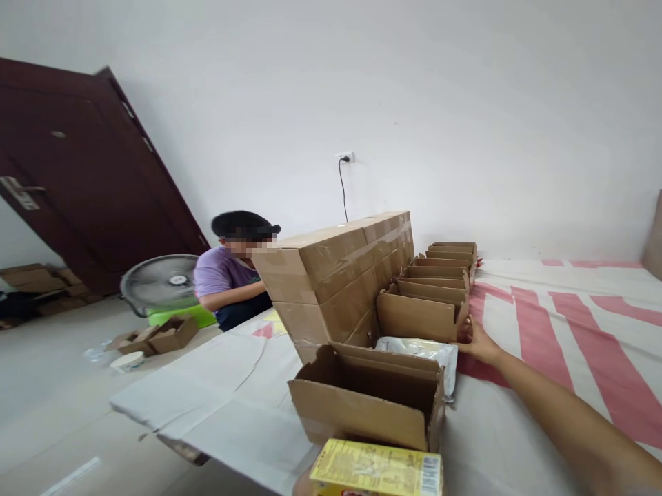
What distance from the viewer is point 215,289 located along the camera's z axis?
1.118 meters

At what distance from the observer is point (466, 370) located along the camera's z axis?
42.2 centimetres

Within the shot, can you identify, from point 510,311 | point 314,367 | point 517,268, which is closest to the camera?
point 314,367

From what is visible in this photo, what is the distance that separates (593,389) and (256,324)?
1000mm

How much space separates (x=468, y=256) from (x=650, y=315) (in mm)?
583

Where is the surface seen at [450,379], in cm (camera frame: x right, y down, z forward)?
(23.3, 35.2, 37.8)

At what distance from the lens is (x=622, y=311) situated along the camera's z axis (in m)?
0.404

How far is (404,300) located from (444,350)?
0.561 feet

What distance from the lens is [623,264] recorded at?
0.636 metres

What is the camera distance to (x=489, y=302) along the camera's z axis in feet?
2.076

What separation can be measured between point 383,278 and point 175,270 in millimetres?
2054

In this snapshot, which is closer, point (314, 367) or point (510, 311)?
point (314, 367)

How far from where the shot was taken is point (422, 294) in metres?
0.537

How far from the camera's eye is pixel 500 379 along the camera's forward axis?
0.355 m

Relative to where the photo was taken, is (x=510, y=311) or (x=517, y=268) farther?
(x=517, y=268)

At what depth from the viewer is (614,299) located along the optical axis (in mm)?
457

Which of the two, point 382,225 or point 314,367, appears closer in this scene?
point 314,367

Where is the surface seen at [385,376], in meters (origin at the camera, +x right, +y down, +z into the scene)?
(0.099, 0.318, 0.389)

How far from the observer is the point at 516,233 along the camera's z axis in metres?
1.041

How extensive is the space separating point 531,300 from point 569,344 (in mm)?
239

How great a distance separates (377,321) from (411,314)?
14.0cm

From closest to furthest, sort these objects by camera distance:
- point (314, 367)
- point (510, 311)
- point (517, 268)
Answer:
1. point (314, 367)
2. point (510, 311)
3. point (517, 268)

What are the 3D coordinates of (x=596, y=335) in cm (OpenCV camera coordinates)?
(66.6, 30.5, 36.2)
